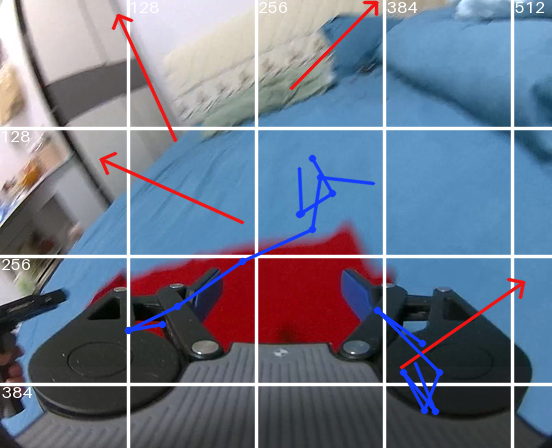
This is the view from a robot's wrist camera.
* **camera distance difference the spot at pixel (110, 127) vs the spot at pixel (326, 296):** 942 millimeters
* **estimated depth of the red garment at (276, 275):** 266 millimeters
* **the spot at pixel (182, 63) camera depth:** 1360 millimeters
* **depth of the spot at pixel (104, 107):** 1120 millimeters
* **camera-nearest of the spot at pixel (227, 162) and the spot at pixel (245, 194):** The spot at pixel (245, 194)
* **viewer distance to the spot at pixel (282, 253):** 294 millimeters
